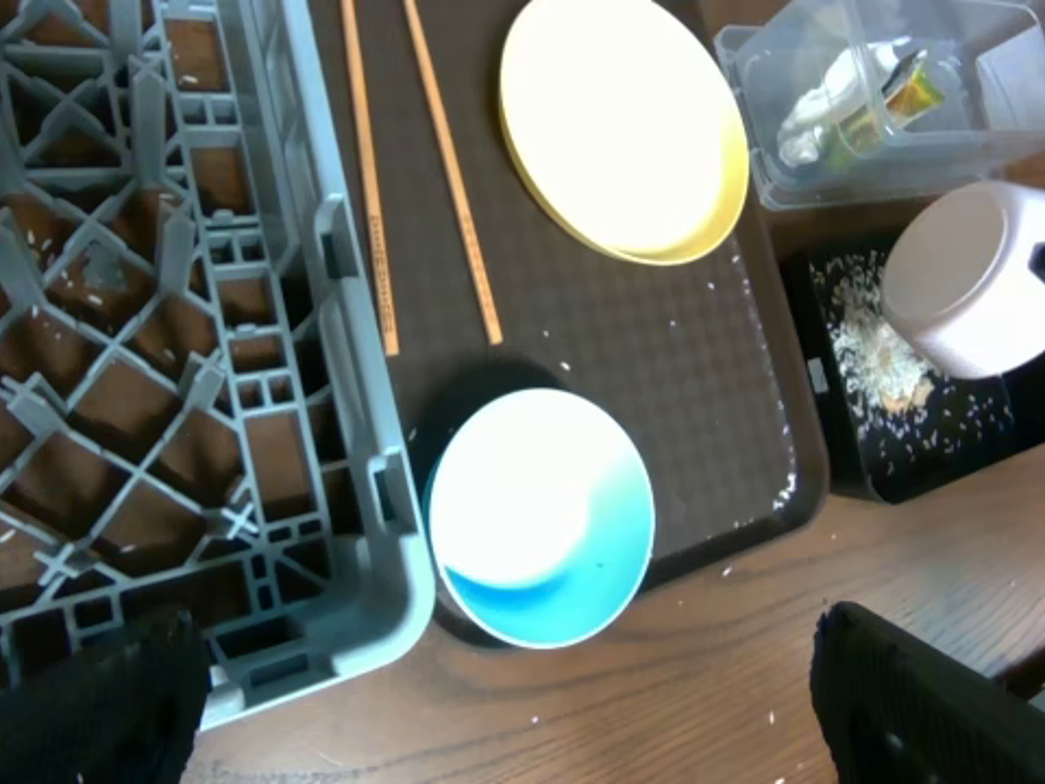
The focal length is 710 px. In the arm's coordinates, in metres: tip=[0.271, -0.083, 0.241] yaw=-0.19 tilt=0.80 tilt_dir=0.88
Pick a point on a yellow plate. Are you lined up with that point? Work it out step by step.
Yellow plate: pixel (617, 101)
Where the gripper would land if lowered straight down: (249, 579)
Error right in the image ≈ 0.200 m
Error up in the image ≈ 0.294 m
Image right, in the arm's axes = (cos(yaw), sin(yaw)) = (cos(-0.19), sin(-0.19)) = (0.982, -0.189)
Image up, in the arm's axes = (-sin(yaw), cos(yaw)) = (0.189, 0.982)
Move = error right * image right + error up * image up = 0.200 * (0.982, -0.189) + 0.294 * (0.189, 0.982) = (0.252, 0.251) m
Target = tip + move = (0.271, -0.083) + (0.252, 0.251) = (0.523, 0.168) m
Distance to move = sqrt(0.252^2 + 0.251^2) = 0.356 m
Lined up (within 0.02 m)? 0.356 >= 0.02, so no
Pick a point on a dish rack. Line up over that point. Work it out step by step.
Dish rack: pixel (99, 432)
Where the gripper would land if lowered straight down: (249, 579)
Error right in the image ≈ -0.064 m
Error up in the image ≈ 0.059 m
Image right, in the arm's axes = (cos(yaw), sin(yaw)) = (cos(-0.19), sin(-0.19)) = (0.982, -0.189)
Image up, in the arm's axes = (-sin(yaw), cos(yaw)) = (0.189, 0.982)
Move = error right * image right + error up * image up = -0.064 * (0.982, -0.189) + 0.059 * (0.189, 0.982) = (-0.052, 0.070) m
Target = tip + move = (0.271, -0.083) + (-0.052, 0.070) = (0.219, -0.013) m
Distance to move = sqrt((-0.052)^2 + 0.070^2) = 0.087 m
Lined up before the move (within 0.02 m)? 0.087 >= 0.02, so no
